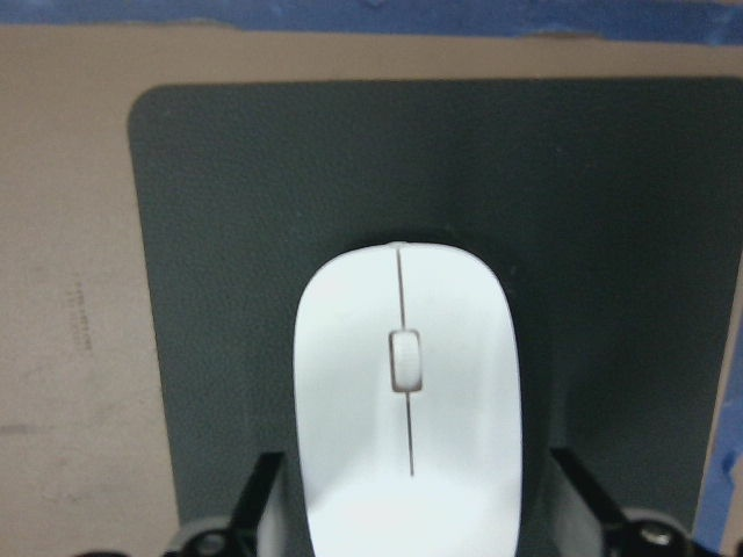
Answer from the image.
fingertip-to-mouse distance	0.037 m
